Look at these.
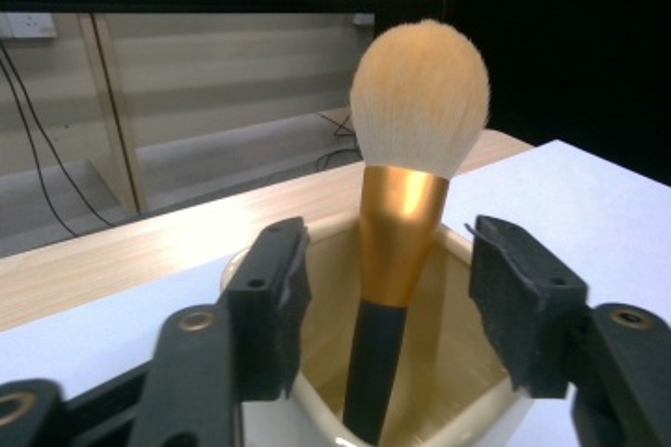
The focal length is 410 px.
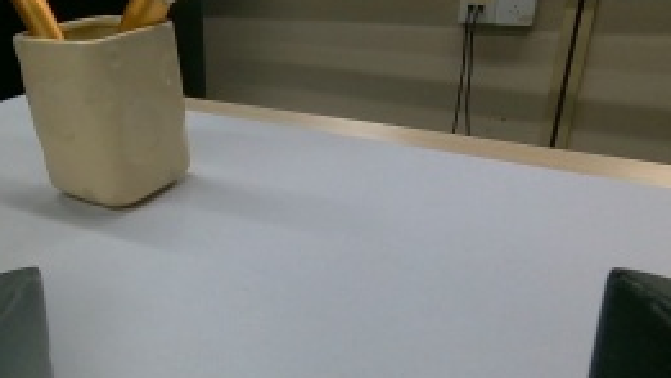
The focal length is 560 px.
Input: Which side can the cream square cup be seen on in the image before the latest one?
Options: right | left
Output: right
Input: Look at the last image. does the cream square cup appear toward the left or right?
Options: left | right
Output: left
